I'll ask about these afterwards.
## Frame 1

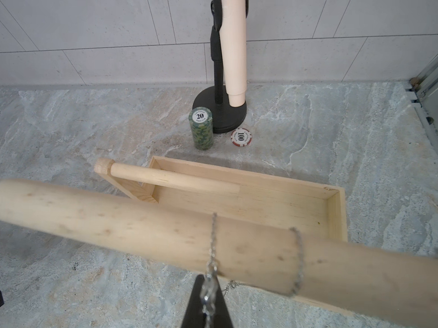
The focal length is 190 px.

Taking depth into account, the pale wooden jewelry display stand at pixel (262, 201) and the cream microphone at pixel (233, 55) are 20.8 cm apart.
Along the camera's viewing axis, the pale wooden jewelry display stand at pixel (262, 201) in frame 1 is 32.0 cm out.
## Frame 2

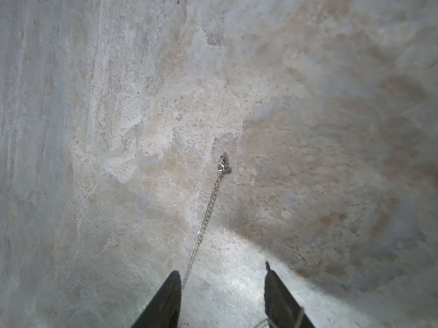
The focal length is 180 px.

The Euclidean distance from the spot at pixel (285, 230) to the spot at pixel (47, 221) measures 29.3 cm.
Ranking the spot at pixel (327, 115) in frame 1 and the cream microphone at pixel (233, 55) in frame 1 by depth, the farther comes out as the spot at pixel (327, 115) in frame 1.
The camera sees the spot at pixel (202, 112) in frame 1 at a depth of 32.6 cm.
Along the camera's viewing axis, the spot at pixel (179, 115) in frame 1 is 41.4 cm out.
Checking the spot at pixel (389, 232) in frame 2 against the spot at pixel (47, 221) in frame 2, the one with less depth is the spot at pixel (389, 232) in frame 2.
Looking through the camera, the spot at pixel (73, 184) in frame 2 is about 20.6 cm away.
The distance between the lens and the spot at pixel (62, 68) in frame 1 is 45.7 cm.
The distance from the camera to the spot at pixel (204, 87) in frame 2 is 12.8 cm.
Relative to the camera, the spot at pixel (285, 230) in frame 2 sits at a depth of 10.5 cm.
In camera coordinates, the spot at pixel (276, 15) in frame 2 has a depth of 10.7 cm.
